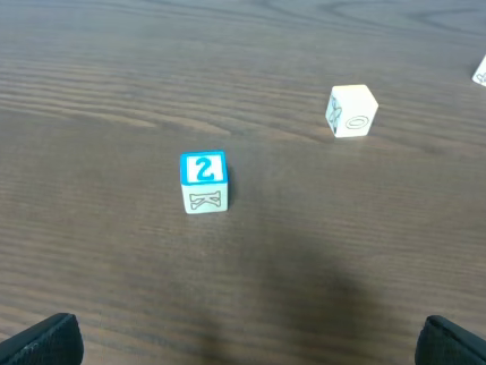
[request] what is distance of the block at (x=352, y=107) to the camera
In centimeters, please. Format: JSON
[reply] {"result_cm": 29.0}
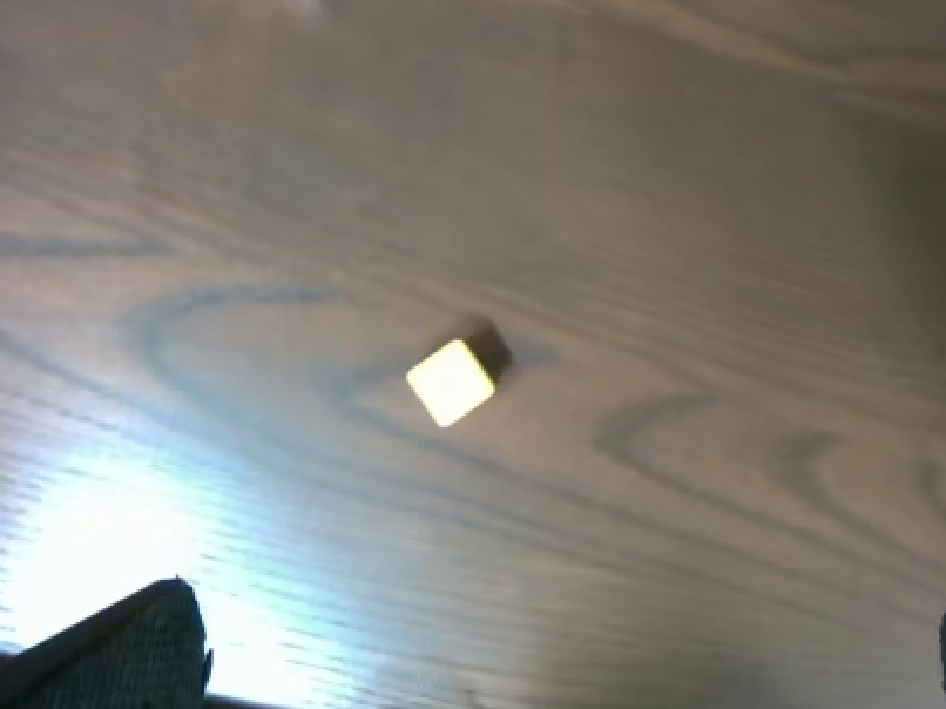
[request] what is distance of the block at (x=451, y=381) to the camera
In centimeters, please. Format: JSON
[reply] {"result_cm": 35.1}
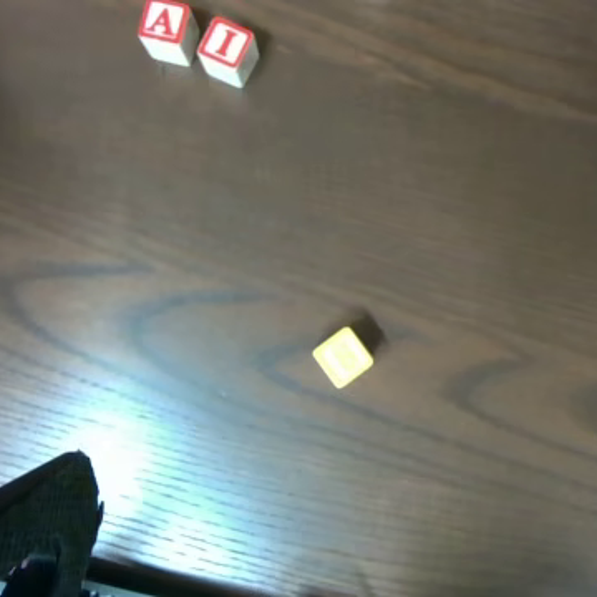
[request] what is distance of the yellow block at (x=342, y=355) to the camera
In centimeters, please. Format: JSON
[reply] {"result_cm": 35.3}
